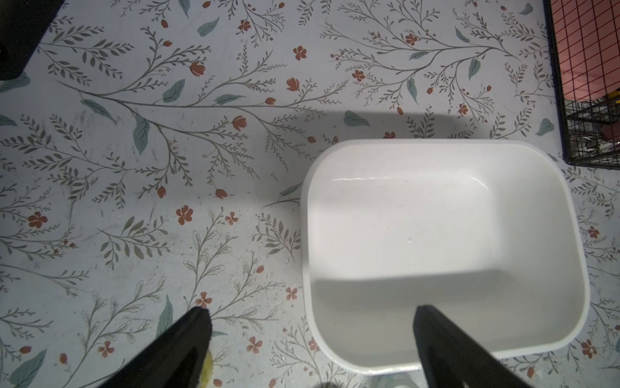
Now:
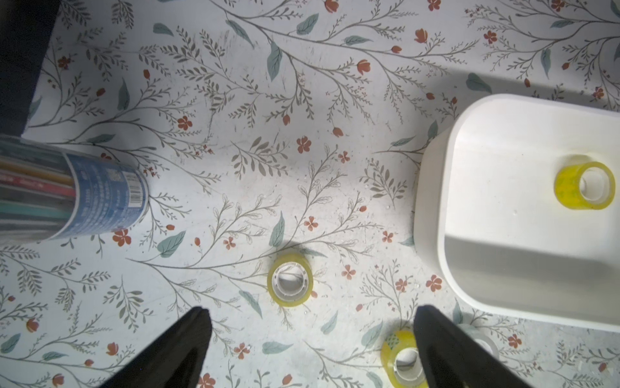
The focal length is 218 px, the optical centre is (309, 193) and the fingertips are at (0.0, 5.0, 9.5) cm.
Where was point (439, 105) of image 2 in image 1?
[322, 146]
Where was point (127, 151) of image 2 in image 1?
out of view
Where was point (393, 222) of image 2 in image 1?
[295, 276]
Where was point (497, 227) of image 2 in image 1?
[395, 258]
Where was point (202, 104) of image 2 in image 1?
[58, 195]
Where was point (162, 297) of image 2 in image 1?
out of view
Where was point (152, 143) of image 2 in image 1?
out of view
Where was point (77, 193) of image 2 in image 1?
out of view
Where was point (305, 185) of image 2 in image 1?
[191, 258]
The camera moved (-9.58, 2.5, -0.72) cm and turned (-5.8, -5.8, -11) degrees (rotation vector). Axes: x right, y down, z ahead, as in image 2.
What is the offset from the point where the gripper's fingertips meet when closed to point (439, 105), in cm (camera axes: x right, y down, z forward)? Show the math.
Match in image 1: (322, 146)
Lens distortion: small
Without the rotation = (322, 146) rotated by (5.8, 5.8, 11) degrees = (356, 127)
Disparity in x = 356 − 439 = -83 px
Pixels from centre = 356 − 309 = 47 px
Depth = (focal length × move right − pixels from centre × move ahead) ÷ disparity = (218 × (-9.58) − 47 × (-0.72)) ÷ (-83) = (-2088.44 − (-33.84)) ÷ (-83) = -2054.6 ÷ (-83) = 24.8 cm
Right of the camera ≈ 14.9 cm
Down from the camera ≈ -9.4 cm
Offset = (right, down, depth) − fingertips = (14.9, -9.4, 24.8) − (0.0, 5.0, 9.5) = (14.9, -14.4, 15.3) cm
Between the fingers? no
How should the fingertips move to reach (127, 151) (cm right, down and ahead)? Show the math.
Match in image 1: out of view, so can't triangulate
Estimated depth ≈ 22.9 cm
Right of the camera ≈ -19.2 cm
Down from the camera ≈ -4.1 cm
Offset = (right, down, depth) − fingertips = (-19.2, -4.1, 22.9) − (0.0, 5.0, 9.5) = (-19.2, -9.1, 13.4) cm
Between the fingers? no
